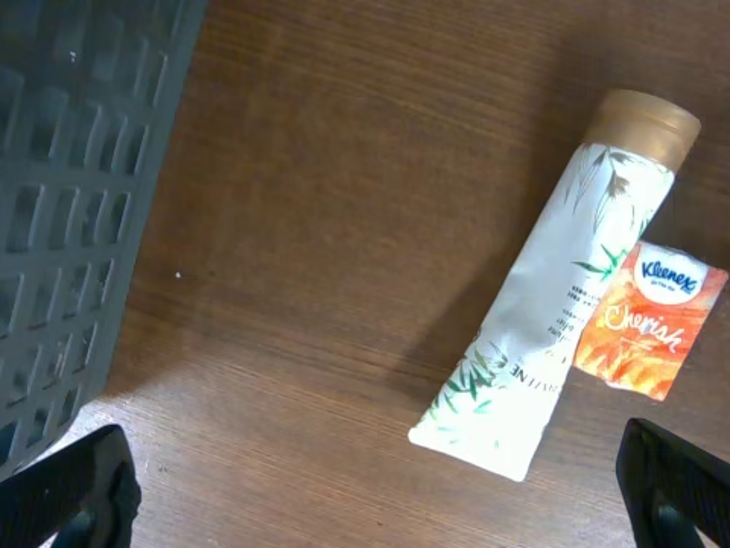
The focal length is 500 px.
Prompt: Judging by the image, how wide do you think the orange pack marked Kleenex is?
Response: 0.051 meters.

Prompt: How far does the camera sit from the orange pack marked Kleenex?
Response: 0.256 meters.

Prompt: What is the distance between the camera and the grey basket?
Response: 0.173 meters.

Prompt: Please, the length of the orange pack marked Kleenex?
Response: 0.078 meters.

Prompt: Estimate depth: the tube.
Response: 0.264 meters.

